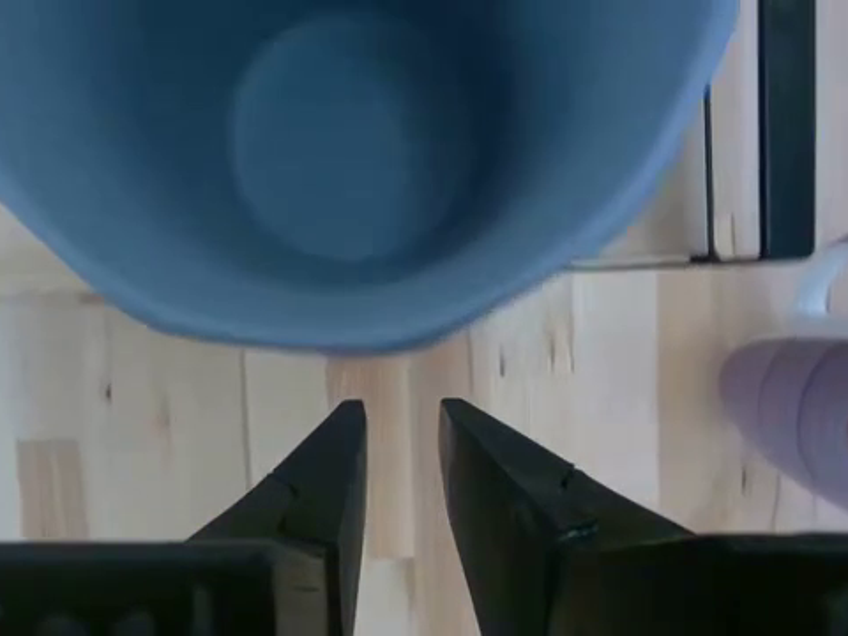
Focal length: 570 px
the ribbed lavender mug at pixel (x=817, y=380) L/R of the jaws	Right.
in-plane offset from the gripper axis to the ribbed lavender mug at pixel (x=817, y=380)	0.17 metres to the right, then 0.04 metres down.
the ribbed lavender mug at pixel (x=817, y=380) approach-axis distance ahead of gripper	0.10 metres.
